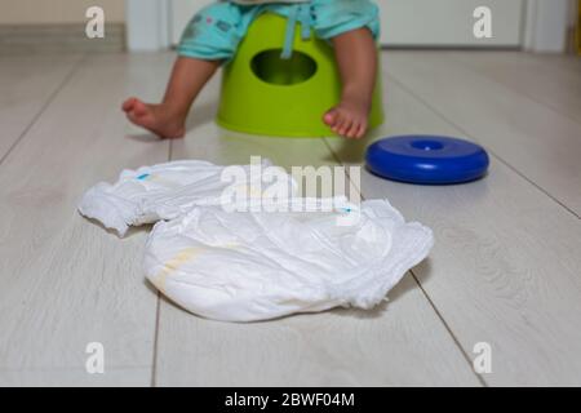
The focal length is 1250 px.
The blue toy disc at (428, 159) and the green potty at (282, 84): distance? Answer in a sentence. The distance of the blue toy disc at (428, 159) from the green potty at (282, 84) is about 0.48 metres.
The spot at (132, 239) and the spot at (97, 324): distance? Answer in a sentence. The distance of the spot at (132, 239) from the spot at (97, 324) is about 0.22 metres.
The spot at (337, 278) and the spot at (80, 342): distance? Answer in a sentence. The distance of the spot at (337, 278) from the spot at (80, 342) is about 0.27 metres.
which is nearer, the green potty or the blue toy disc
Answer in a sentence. Comparing the green potty with the blue toy disc, the nearer to the camera is the blue toy disc.
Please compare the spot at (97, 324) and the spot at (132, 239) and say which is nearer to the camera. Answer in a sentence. In the comparison between the spot at (97, 324) and the spot at (132, 239), the closer to the camera is the spot at (97, 324).
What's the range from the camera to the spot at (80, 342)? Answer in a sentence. By my estimate, the spot at (80, 342) is 1.26 metres from the camera.
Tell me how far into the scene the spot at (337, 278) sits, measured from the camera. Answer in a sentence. In this image, the depth of the spot at (337, 278) is roughly 1.31 metres.
